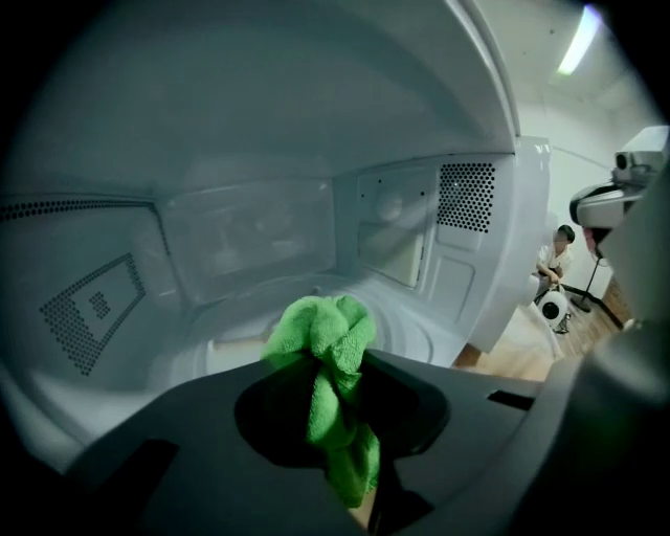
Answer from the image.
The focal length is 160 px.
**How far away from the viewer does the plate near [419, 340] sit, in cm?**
14.9 centimeters

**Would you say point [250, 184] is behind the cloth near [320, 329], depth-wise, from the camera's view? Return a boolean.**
true

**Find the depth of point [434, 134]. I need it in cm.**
9.3 centimeters

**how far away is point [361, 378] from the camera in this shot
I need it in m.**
0.081 meters

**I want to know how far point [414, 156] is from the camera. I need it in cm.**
13.1 centimeters

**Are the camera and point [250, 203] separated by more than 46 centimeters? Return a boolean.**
false

